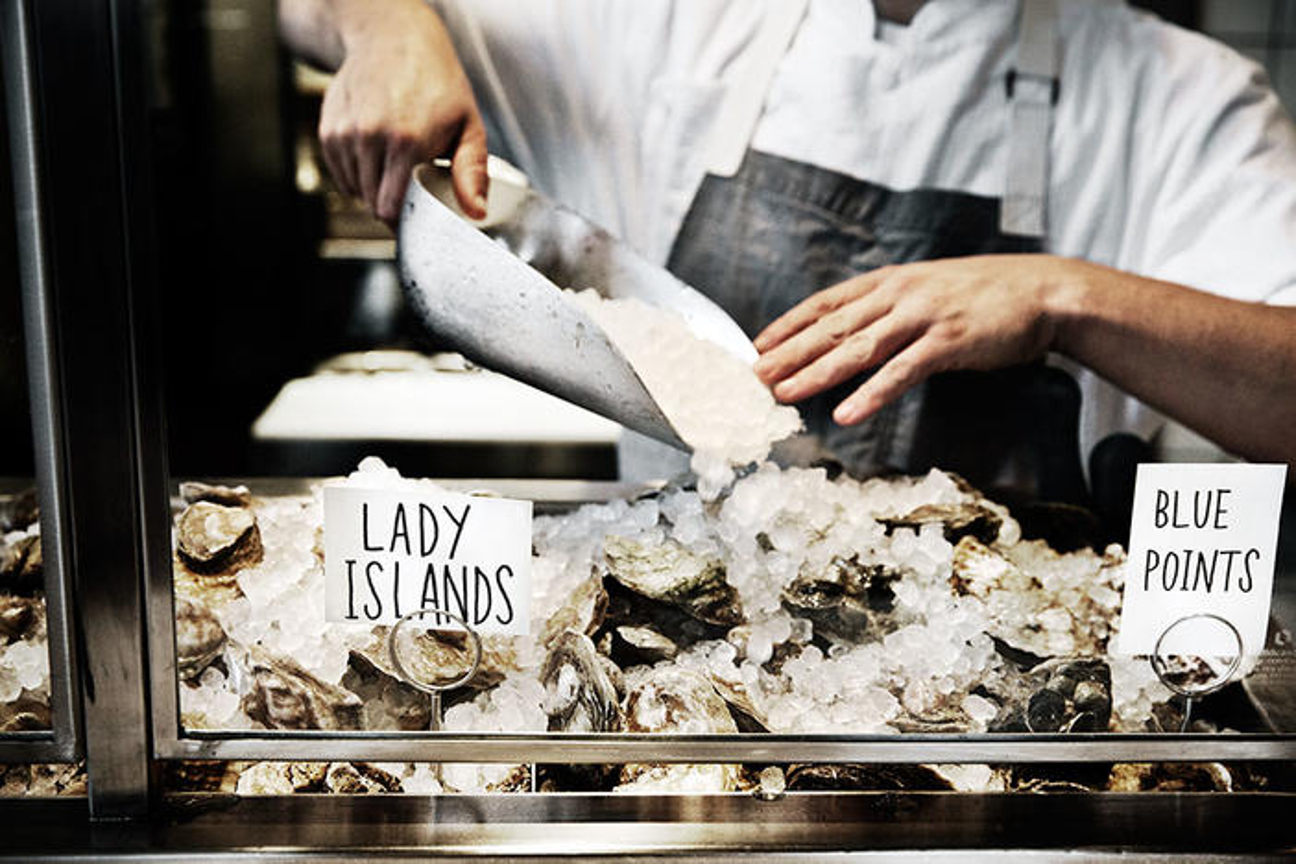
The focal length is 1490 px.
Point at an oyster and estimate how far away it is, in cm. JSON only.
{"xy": [864, 778], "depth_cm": 88.6}
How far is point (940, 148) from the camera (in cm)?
90.3
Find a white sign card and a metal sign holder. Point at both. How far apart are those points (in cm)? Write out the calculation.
White sign card: at (427, 558), depth ≈ 84.4 cm
Metal sign holder: at (1193, 689), depth ≈ 88.7 cm
Difference across the image ≈ 45.7 cm
Depth difference = 88.7 - 84.4 = 4.3 cm
Total distance = sqrt(difference across the image^2 + depth difference^2) = sqrt(45.7^2 + 4.3^2) = 45.9 cm
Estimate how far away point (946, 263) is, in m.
0.916
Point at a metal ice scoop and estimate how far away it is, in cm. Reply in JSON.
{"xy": [530, 301], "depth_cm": 83.9}
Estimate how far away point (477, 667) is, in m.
0.865
